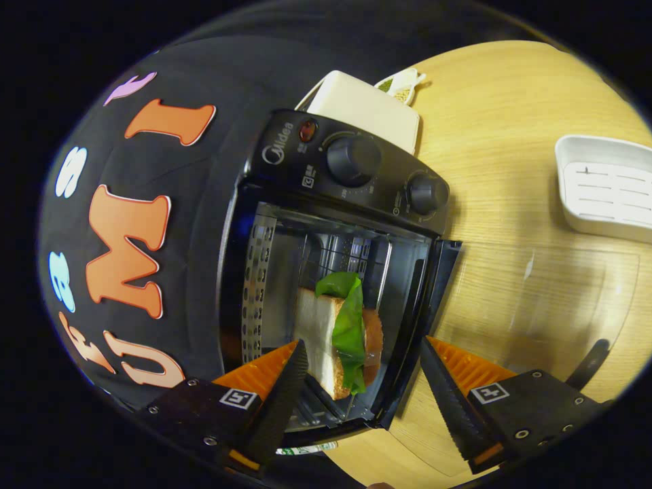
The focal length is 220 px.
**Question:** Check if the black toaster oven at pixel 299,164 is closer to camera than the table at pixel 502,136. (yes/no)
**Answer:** yes

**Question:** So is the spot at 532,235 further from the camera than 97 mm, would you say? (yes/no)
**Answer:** yes

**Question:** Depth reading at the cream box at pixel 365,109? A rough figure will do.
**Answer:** ~194 mm

